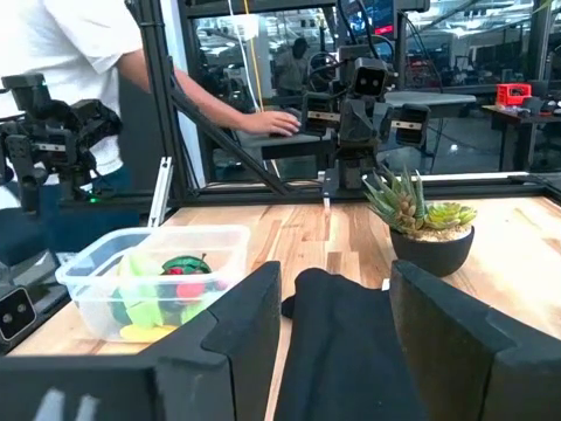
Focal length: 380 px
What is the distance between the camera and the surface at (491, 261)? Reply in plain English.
Measured from the camera, the surface at (491, 261) is 48.1 centimetres away.
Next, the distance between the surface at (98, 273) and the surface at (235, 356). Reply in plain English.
The estimated distance from the surface at (235, 356) to the surface at (98, 273) is 40.2 centimetres.
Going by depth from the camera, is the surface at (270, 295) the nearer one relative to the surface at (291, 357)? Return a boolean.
True
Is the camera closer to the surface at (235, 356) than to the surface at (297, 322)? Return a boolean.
True
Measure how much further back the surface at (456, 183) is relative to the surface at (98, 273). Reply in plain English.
The additional distance from the camera to the surface at (456, 183), beyond the surface at (98, 273), is 35.7 centimetres.
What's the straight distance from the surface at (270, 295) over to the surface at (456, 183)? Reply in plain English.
The distance from the surface at (270, 295) to the surface at (456, 183) is 78.5 centimetres.
